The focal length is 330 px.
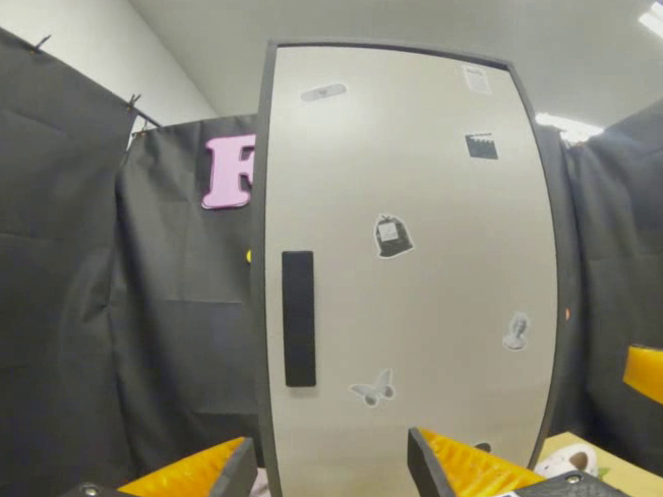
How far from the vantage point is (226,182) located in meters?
1.130

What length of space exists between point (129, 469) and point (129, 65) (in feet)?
8.025

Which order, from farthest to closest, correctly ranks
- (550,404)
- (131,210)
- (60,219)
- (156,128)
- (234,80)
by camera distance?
(234,80)
(156,128)
(131,210)
(60,219)
(550,404)

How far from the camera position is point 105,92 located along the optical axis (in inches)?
37.91

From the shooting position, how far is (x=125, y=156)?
111.2 centimetres

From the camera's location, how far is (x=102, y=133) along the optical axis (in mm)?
970

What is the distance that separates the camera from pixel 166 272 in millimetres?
980

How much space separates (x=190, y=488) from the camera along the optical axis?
0.235ft

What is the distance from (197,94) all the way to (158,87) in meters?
0.669

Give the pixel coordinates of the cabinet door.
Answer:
(405, 293)

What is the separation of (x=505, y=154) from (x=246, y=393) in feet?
3.169

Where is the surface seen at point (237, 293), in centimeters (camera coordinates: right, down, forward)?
(-29.8, 15.9, 99.4)

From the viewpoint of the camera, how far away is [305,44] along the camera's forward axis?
0.415 meters

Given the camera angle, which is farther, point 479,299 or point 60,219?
point 60,219

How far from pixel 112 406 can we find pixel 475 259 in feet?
3.775

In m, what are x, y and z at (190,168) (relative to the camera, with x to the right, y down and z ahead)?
(-0.541, -0.361, 1.148)

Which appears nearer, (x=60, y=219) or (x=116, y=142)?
(x=60, y=219)

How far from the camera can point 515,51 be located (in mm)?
1688
